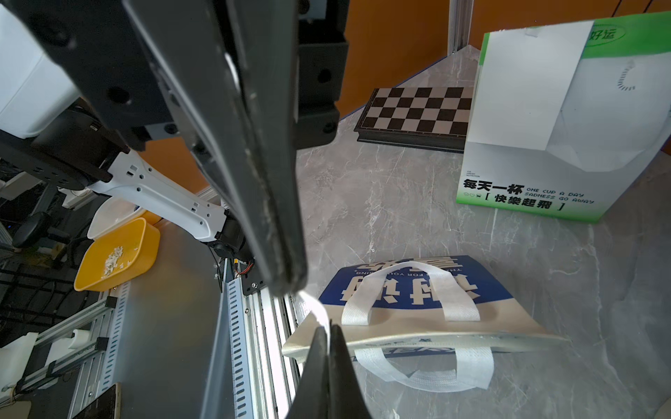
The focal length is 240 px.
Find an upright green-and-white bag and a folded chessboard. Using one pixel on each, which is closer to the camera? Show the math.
Upright green-and-white bag: pixel (527, 188), depth ≈ 37.6 cm
Folded chessboard: pixel (413, 112), depth ≈ 58.0 cm
Comparison: 37.6 < 58.0
Closer: upright green-and-white bag
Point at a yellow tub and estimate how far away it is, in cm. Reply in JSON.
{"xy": [142, 261], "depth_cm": 67.4}
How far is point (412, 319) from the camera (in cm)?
20.8
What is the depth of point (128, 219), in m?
0.742
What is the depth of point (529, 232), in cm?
40.6
